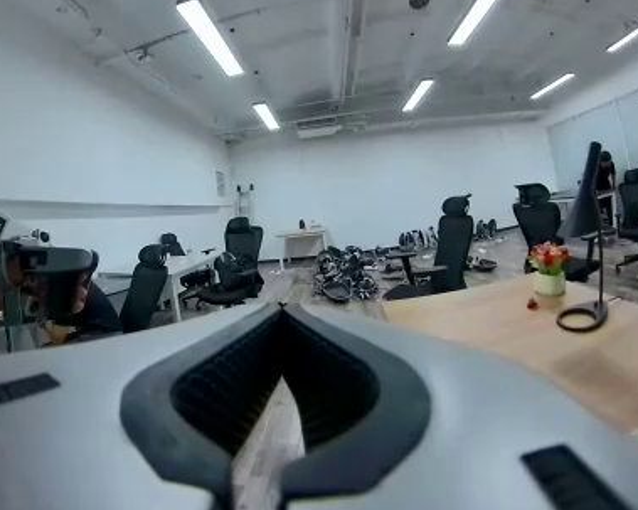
**Question:** How far away from the viewer does point [330, 78] sit? Roughly is fine. Spell it out.
**Answer:** Three hundred seventy-eight centimetres

**Question:** From the camera's point of view, is point [253, 137] more than 300 centimetres away? Return a boolean.
**Answer:** True

**Question:** Straight-line distance, point [248, 73] to point [330, 78]? Roughly is fine. Spell it out.
**Answer:** One hundred fifty-three centimetres

**Question:** Is point [248, 73] in excess of 200 centimetres from the lens? Return a boolean.
**Answer:** True

**Question:** In terms of depth, which comes first from the camera: point [68, 174] or point [278, 115]?
**Answer:** Point [68, 174]

